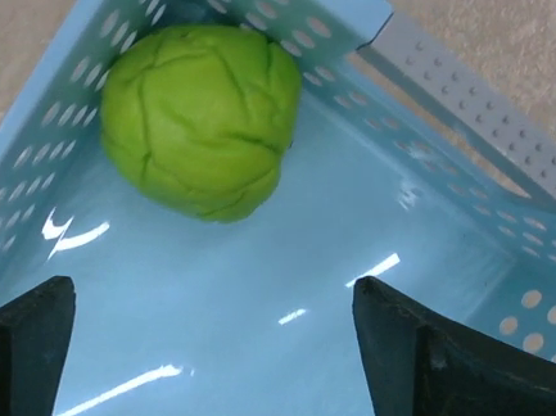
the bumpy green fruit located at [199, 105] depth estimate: 14.7 cm.
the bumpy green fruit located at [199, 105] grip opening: 6.0 cm.
